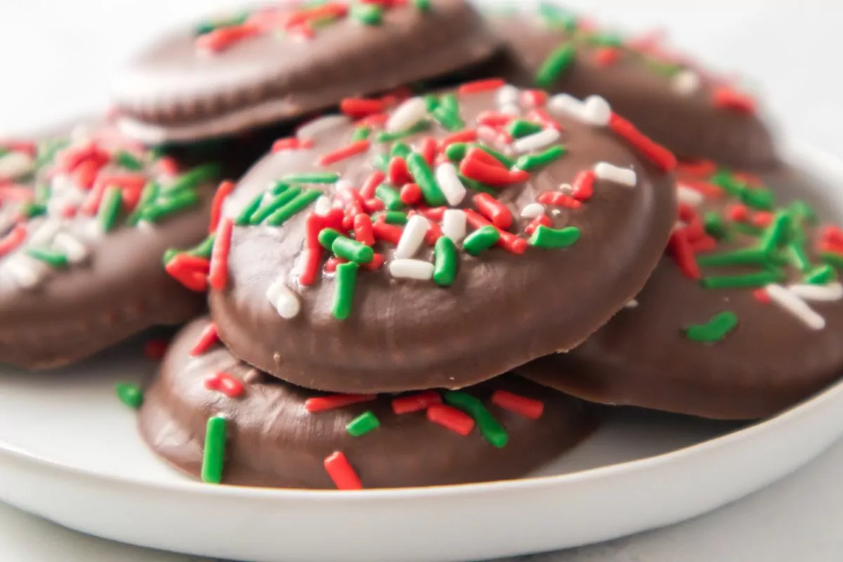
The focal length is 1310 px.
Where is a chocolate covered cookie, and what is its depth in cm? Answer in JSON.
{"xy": [439, 239], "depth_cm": 13.9}
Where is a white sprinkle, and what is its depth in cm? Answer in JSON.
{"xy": [796, 307], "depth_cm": 14.7}
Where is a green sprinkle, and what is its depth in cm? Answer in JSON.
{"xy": [742, 281], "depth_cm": 15.0}
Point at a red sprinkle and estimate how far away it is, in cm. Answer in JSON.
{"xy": [220, 256], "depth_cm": 15.0}
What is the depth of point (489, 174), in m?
0.14
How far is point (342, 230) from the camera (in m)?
0.14
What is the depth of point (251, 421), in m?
0.14
